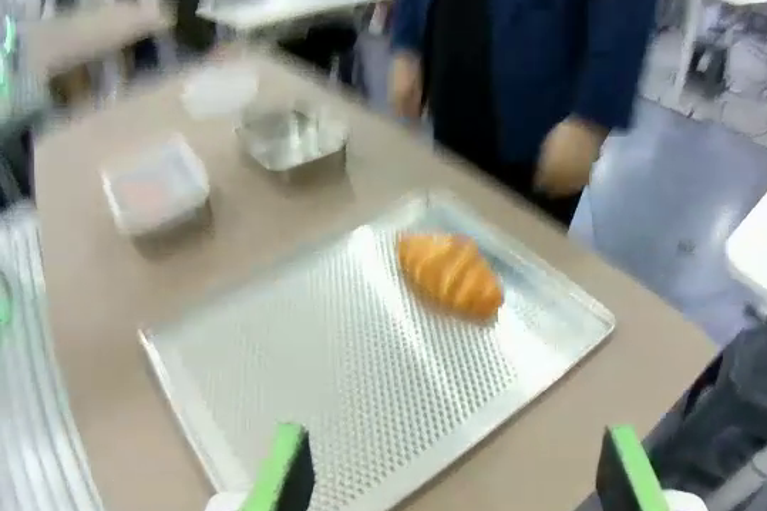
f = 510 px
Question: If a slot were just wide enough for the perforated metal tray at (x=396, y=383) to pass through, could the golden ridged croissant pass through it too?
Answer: Yes

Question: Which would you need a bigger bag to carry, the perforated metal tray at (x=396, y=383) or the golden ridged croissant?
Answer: The perforated metal tray

